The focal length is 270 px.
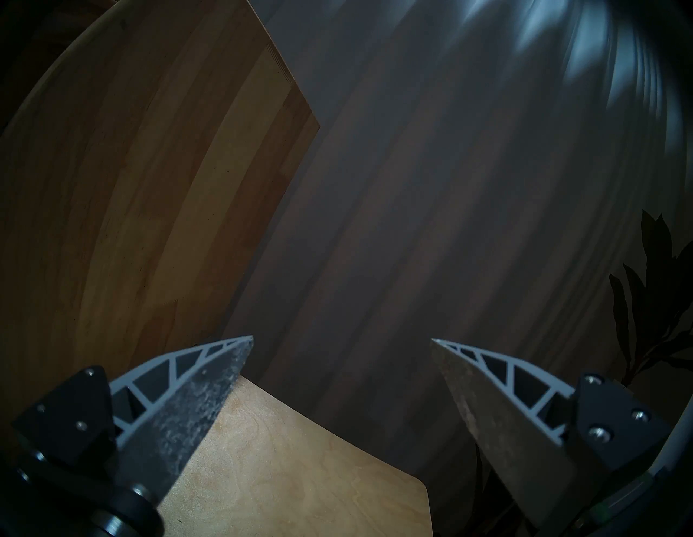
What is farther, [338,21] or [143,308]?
[338,21]

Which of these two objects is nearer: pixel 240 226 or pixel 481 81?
pixel 240 226

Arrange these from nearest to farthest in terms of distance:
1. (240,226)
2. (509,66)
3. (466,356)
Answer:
1. (466,356)
2. (240,226)
3. (509,66)

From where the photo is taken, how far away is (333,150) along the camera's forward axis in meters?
0.86

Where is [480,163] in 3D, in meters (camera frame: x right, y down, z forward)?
(0.449, -0.335, 0.814)

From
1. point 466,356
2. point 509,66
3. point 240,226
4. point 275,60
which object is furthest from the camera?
point 509,66

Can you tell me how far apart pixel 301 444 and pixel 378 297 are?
583 millimetres

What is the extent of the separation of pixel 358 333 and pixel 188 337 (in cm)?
60.4

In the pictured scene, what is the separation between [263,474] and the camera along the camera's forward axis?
0.26 m

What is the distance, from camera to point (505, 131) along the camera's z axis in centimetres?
79.8

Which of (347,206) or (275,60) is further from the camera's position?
(347,206)

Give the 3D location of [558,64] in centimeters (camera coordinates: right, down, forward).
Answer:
(81.7, -76.4, 75.5)

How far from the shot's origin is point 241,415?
1.066 feet

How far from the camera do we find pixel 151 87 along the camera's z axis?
135 millimetres

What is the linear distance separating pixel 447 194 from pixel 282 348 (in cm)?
76.5

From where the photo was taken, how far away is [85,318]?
17.4 cm

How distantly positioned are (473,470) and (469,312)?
0.66m

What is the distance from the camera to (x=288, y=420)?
1.180 ft

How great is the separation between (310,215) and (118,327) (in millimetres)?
701

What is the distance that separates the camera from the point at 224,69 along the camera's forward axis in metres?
0.18

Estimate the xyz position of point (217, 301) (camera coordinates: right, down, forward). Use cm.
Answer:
(-19.3, 5.5, 39.7)

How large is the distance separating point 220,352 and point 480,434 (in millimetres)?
88

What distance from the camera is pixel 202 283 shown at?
32.5 cm
